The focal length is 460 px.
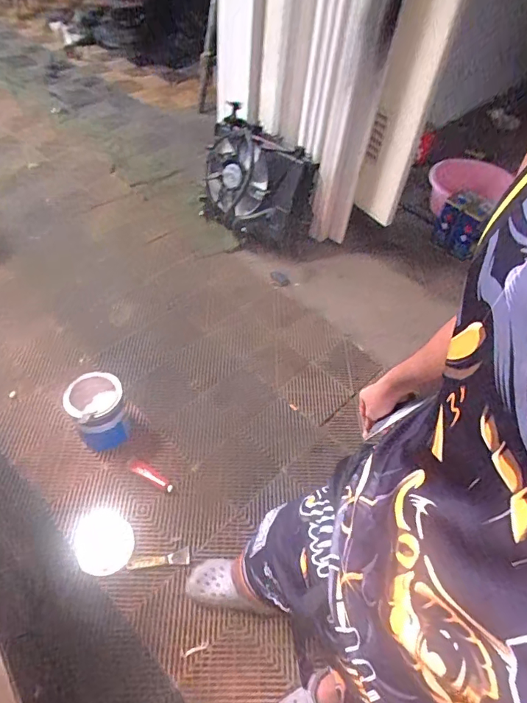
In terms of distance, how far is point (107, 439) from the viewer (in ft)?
4.92

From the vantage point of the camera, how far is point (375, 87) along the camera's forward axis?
160.5 cm

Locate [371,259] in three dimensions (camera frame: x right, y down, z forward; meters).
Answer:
(0.510, -0.435, 2.175)

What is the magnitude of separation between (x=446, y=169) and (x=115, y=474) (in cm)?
233.3

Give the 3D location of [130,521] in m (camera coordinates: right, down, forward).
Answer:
(-0.391, 0.500, 1.344)

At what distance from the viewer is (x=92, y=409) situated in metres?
1.44

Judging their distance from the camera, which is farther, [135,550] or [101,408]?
[101,408]

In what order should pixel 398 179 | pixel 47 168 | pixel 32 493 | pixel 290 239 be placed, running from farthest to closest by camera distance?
pixel 47 168, pixel 290 239, pixel 398 179, pixel 32 493

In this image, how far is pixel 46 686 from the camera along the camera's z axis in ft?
3.42

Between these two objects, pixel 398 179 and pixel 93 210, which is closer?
pixel 398 179

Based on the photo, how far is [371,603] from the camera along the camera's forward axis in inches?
13.98

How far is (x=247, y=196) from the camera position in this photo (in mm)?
2005

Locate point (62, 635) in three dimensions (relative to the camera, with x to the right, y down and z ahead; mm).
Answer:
(-493, 698, 1121)

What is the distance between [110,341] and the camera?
178.8 cm

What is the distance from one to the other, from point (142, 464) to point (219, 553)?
383mm

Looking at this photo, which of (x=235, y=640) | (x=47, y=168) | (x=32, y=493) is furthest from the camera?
(x=47, y=168)

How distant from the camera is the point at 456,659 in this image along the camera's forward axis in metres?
0.28

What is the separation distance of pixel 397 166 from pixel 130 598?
1718mm

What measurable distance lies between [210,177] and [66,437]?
1.28 m

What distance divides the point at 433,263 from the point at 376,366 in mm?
718

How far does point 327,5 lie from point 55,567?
187.2 centimetres

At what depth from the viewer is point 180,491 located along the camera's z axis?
142.7 centimetres

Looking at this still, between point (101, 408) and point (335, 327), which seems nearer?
point (101, 408)
